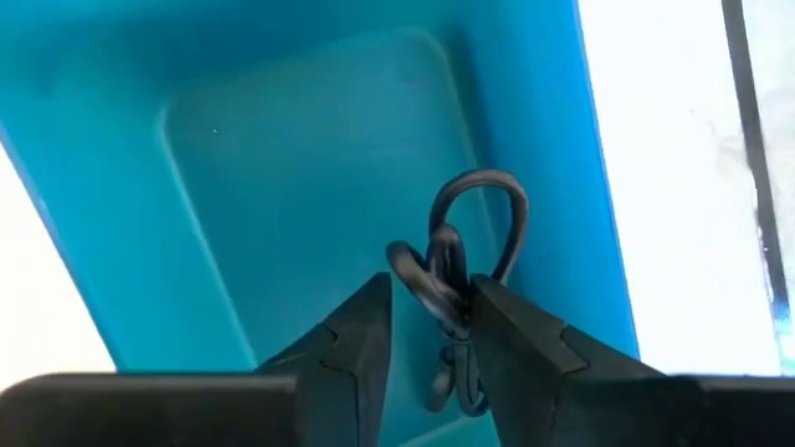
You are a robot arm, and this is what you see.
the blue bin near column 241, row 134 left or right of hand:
Left
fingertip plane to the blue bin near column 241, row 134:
4.9 centimetres
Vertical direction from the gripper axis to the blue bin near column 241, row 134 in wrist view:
Up
